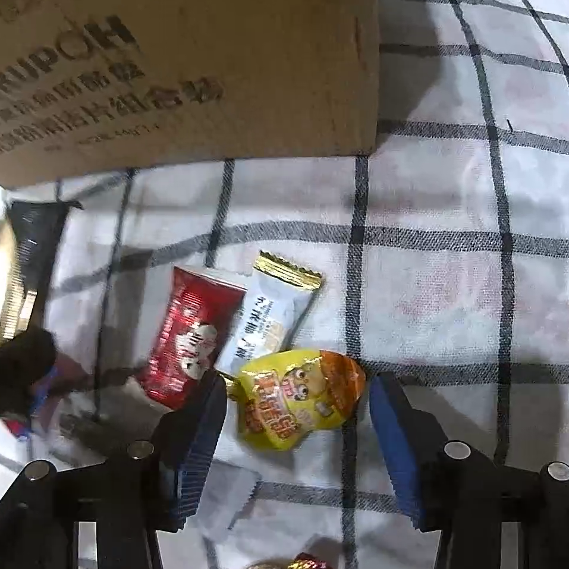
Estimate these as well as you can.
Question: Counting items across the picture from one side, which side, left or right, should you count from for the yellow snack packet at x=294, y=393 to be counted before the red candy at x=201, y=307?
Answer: right

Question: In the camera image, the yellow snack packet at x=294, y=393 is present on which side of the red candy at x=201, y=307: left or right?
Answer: right

